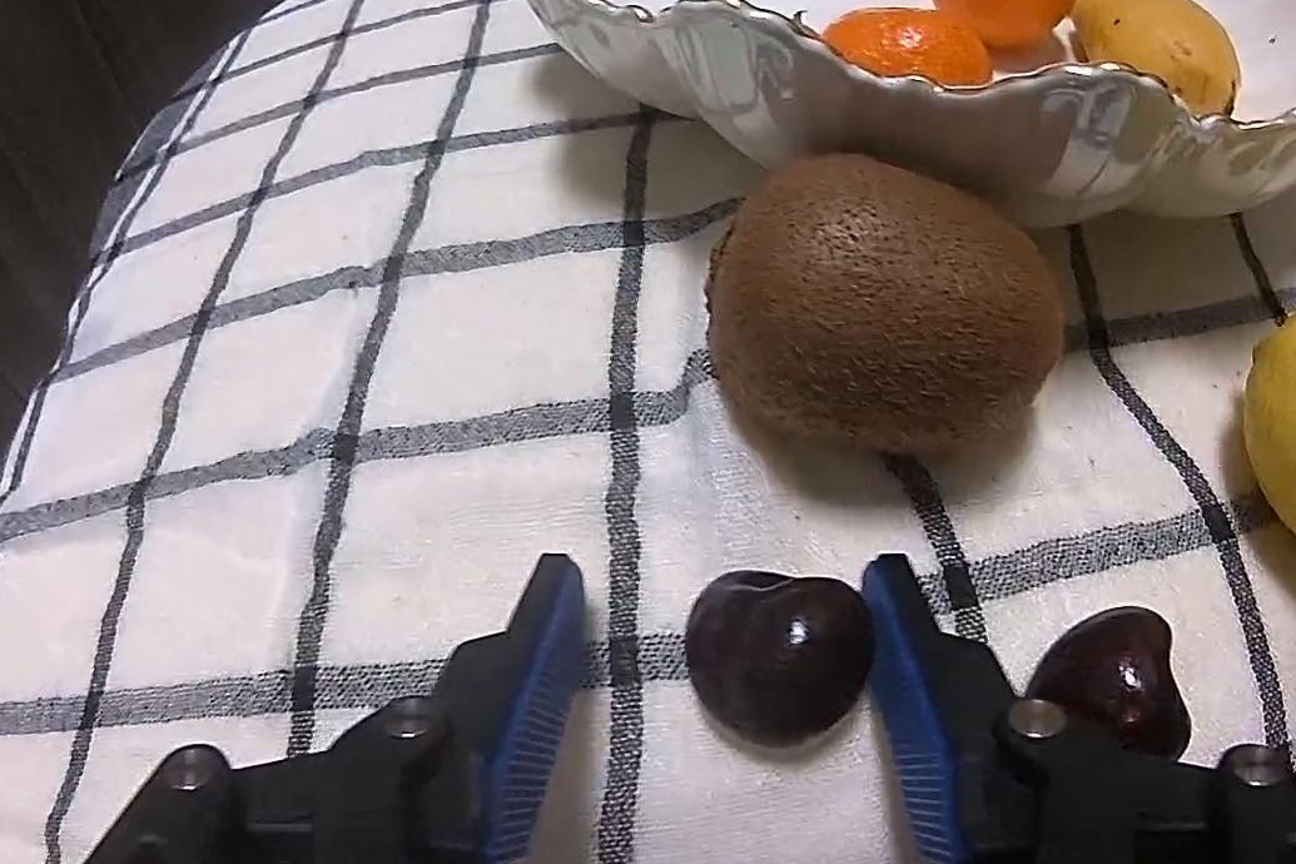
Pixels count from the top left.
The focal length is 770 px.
Compared with the left side of the image, does the right side show less or more of the brown kiwi? Answer: more
Splitting the image down the middle and listing items per half, on which half's list, right or left, does the brown kiwi appear? Answer: right
Once the photo is flipped left to right, which side of the frame holds the white scalloped bowl @ [1095, 142], left or right? Answer: left
If this photo were flipped upside down, would the dark cherry @ [781, 658] appear above the brown kiwi? Answer: yes
If y grows downward from the top of the photo, does the dark cherry @ [781, 658] have a smaller y than the brown kiwi? Answer: no
To centre the white scalloped bowl @ [1095, 142] in the frame, would a right or left pan of the camera help? Answer: right
